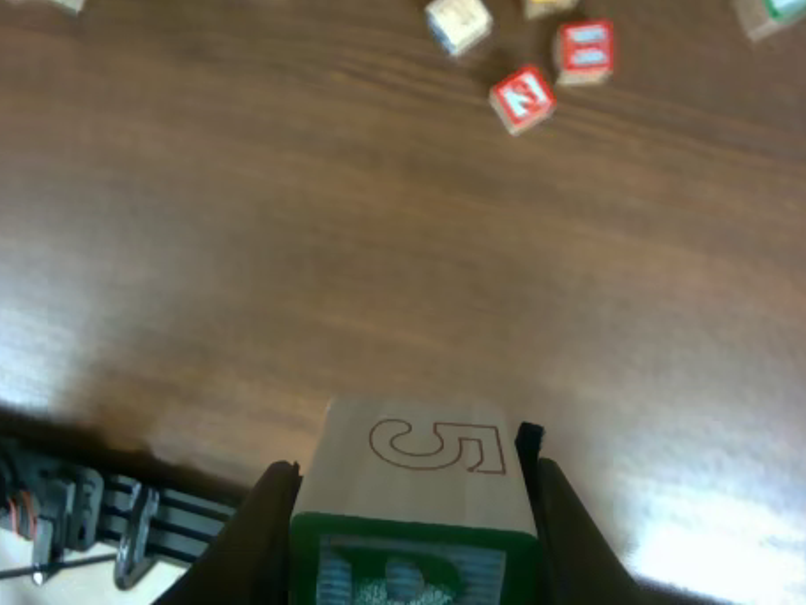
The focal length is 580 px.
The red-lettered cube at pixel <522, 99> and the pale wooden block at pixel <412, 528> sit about 35.1 centimetres from each other.
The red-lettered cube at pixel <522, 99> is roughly 3.5 centimetres across.
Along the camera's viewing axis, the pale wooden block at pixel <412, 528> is 7.0 centimetres out.
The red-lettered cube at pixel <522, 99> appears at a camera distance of 37.5 centimetres.
